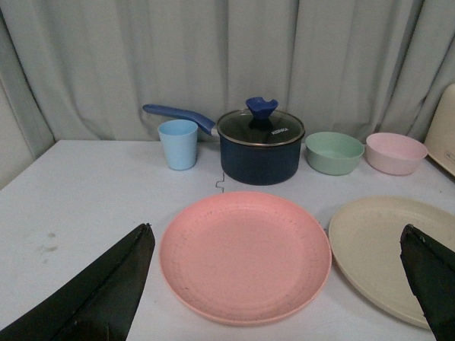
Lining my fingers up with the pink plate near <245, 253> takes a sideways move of 0.5 cm to the left.
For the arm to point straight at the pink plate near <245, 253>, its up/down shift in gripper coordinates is 25.8 cm down.
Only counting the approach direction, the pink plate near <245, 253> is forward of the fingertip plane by 23.1 cm.
